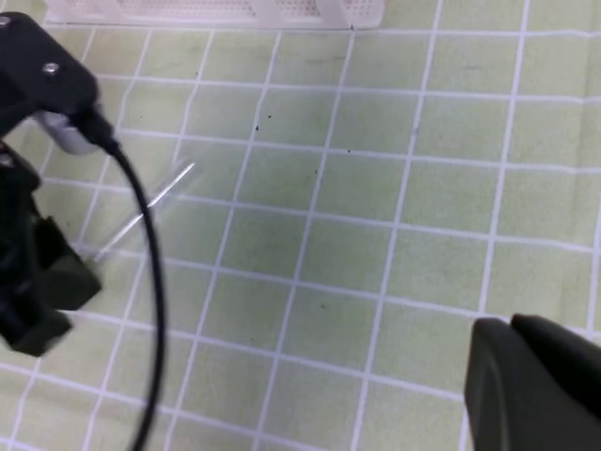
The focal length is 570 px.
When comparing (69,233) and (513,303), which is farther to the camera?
(69,233)

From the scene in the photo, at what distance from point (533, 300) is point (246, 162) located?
17.2 centimetres

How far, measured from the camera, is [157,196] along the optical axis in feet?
1.14

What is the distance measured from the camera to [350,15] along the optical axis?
338 mm

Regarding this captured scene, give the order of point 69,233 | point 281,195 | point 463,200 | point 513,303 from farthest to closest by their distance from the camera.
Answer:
point 69,233, point 281,195, point 463,200, point 513,303

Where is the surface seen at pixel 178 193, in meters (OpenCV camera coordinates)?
(-0.067, -0.029, 0.343)

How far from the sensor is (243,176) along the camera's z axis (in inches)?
13.14

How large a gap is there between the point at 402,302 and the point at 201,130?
6.40 inches

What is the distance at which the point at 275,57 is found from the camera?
1.156 feet

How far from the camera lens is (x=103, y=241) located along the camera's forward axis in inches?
13.70

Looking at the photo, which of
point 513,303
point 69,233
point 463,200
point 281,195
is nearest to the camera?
point 513,303

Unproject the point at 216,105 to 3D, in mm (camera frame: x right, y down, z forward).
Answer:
(-46, -84, 354)

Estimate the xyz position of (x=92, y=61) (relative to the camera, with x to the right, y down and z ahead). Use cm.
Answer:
(-13.6, -12.4, 39.5)

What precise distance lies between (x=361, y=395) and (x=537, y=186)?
0.13 m

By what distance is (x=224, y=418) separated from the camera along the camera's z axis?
29.3 centimetres

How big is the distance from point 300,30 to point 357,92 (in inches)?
2.35

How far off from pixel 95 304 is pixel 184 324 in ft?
0.20

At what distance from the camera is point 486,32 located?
31.7 cm

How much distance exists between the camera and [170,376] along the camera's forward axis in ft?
1.01

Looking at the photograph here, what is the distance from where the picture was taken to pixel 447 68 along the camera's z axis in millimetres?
317

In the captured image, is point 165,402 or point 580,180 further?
point 165,402

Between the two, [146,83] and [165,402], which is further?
[146,83]

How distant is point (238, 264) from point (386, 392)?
10.5 centimetres
